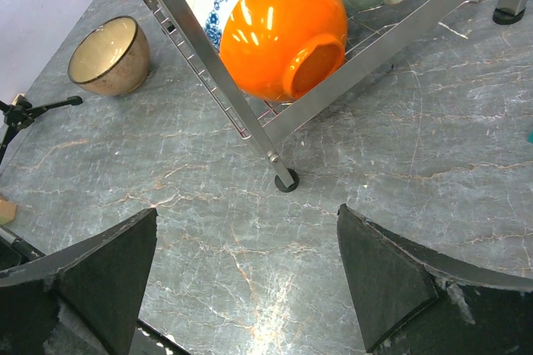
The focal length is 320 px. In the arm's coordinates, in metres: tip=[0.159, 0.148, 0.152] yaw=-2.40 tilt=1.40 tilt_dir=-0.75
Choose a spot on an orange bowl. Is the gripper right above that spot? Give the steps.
Orange bowl: pixel (285, 35)
Going straight down, the gripper lands at: (318, 275)
Error right in the image ≈ 0.019 m, after correcting for the viewing angle (in raw pixels, the point is left of the landing spot)
Error up in the image ≈ 0.144 m
Image right, in the arm's axes = (cos(yaw), sin(yaw)) = (cos(-2.40), sin(-2.40)) = (-0.737, -0.675)
Image up, in the arm's axes = (-sin(yaw), cos(yaw)) = (0.675, -0.737)
Move = error right × image right + error up × image up = 0.019 × (-0.737, -0.675) + 0.144 × (0.675, -0.737) = (0.083, -0.119) m
Target = tip + move = (0.159, 0.148) + (0.083, -0.119) = (0.242, 0.029) m
Distance to move = √(0.083² + (-0.119)²) = 0.145 m
Lined up (within 0.02 m)? 0.145 ≥ 0.02, so no
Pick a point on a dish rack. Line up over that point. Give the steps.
Dish rack: pixel (389, 35)
Going straight down, the gripper lands at: (318, 275)
Error right in the image ≈ 0.092 m
Error up in the image ≈ 0.169 m
Image right, in the arm's axes = (cos(yaw), sin(yaw)) = (cos(-2.40), sin(-2.40)) = (-0.737, -0.675)
Image up, in the arm's axes = (-sin(yaw), cos(yaw)) = (0.675, -0.737)
Move = error right × image right + error up × image up = 0.092 × (-0.737, -0.675) + 0.169 × (0.675, -0.737) = (0.046, -0.187) m
Target = tip + move = (0.159, 0.148) + (0.046, -0.187) = (0.205, -0.039) m
Distance to move = √(0.046² + (-0.187)²) = 0.193 m
Lined up to begin with (within 0.02 m)? 0.193 ≥ 0.02, so no
